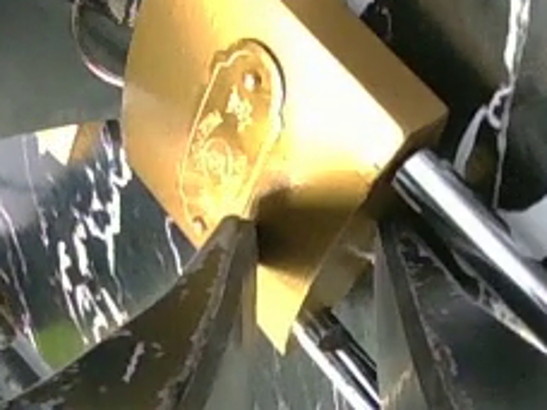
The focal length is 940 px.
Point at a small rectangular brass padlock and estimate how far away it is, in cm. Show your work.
Pixel: (267, 111)
Endpoints: (143, 3), (371, 236)
Apparent size = √((371 − 143)² + (236 − 3)²) = 326 px
Real size ≈ 5.2 cm
Distance from the camera = focal length × real size ÷ apparent size = 940 × 5.2 ÷ 326 = 15.0 cm
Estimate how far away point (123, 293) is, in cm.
27.0
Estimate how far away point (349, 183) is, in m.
0.13
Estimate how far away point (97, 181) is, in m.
0.26
